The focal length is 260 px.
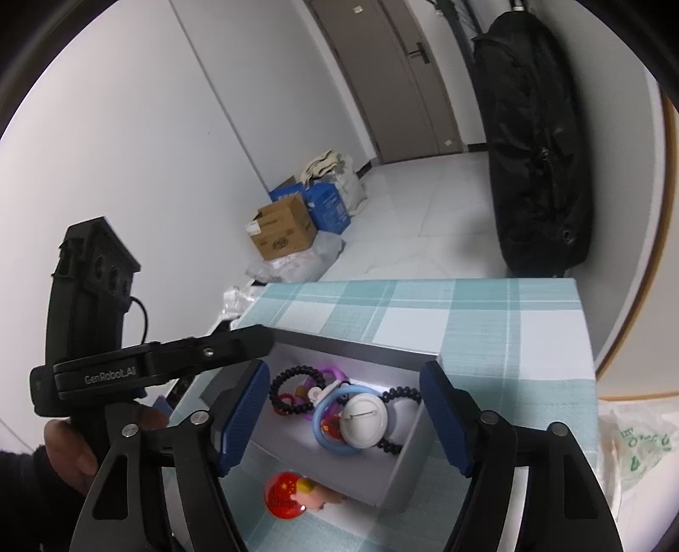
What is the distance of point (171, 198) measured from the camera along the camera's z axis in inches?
33.93

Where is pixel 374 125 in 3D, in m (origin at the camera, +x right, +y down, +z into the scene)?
(0.271, -1.589, 2.075)

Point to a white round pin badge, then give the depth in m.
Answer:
[364, 421], 0.170 m

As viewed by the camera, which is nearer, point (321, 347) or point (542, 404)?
point (542, 404)

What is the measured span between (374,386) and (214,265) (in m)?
1.080

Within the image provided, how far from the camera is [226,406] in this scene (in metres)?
0.075

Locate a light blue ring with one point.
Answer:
(324, 429)

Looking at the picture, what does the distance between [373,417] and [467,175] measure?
5.927 ft

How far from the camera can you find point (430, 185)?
156.7cm

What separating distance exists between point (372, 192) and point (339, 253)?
2.511 ft

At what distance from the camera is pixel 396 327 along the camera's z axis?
262 mm

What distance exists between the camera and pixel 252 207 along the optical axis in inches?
48.54

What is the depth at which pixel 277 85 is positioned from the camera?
1265 millimetres

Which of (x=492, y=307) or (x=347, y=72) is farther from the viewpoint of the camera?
(x=347, y=72)

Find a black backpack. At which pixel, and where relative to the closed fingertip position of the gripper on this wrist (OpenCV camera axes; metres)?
(535, 140), offset (0.231, -0.225, 0.085)

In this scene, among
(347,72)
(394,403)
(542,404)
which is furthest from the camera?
(347,72)

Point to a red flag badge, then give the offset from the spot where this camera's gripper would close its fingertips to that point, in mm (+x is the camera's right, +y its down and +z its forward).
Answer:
[284,495], offset (-48, 119, 26)

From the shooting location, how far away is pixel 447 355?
212mm

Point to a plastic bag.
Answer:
[637,450]

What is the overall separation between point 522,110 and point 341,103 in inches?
89.62

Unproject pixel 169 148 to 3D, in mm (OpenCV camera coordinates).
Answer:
(-752, -625, 801)

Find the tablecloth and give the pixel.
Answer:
(509, 323)

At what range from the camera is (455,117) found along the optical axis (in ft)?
5.561
